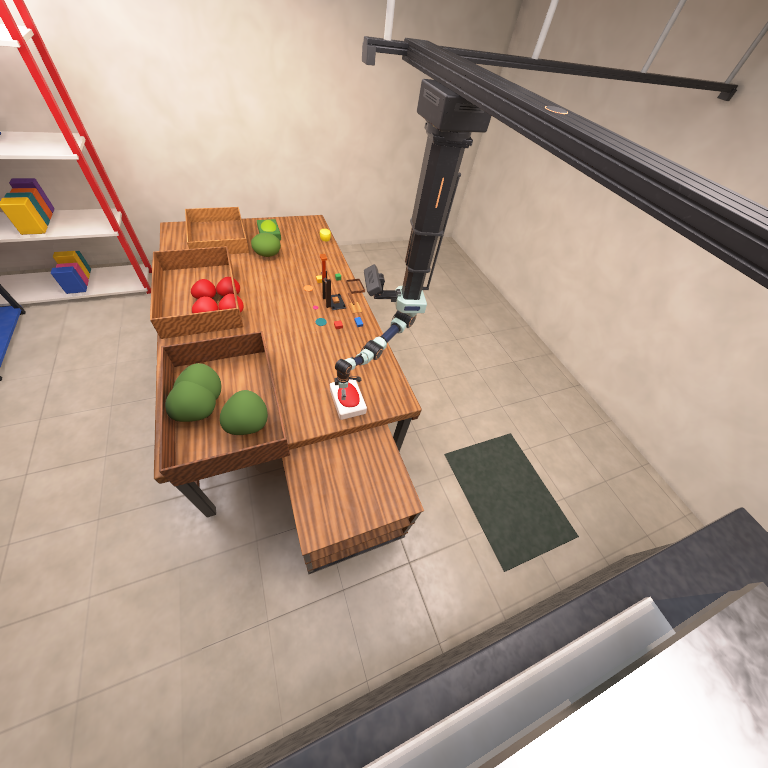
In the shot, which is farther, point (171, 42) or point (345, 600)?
point (171, 42)

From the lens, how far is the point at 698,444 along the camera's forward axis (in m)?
2.81

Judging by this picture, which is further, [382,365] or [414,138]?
[414,138]

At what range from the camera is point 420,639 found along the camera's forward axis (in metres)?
2.15

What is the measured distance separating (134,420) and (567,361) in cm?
444.7

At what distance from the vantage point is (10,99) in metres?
2.77

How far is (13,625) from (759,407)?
5103 mm

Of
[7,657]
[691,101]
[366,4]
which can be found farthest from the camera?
[366,4]

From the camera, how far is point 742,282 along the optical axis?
2.35 meters

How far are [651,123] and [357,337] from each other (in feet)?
9.61

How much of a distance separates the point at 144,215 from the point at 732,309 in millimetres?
5614

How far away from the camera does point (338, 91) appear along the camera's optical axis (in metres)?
3.50

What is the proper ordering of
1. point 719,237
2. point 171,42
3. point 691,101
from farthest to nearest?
point 171,42 → point 691,101 → point 719,237

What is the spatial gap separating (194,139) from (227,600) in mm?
4215

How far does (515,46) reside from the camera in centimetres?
364.6

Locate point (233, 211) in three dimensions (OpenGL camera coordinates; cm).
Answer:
(-150.3, 172.3, -329.3)

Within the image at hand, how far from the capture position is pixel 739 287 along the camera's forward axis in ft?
7.79

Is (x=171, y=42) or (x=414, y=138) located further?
(x=414, y=138)

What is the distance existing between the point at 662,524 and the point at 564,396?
4.565ft

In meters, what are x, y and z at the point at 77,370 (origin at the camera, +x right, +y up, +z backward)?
(-2.824, 0.124, -3.039)

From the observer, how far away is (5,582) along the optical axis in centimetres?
205.8

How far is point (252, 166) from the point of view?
3743 mm

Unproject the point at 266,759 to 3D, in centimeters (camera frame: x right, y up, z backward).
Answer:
(-54.3, -173.6, -152.5)
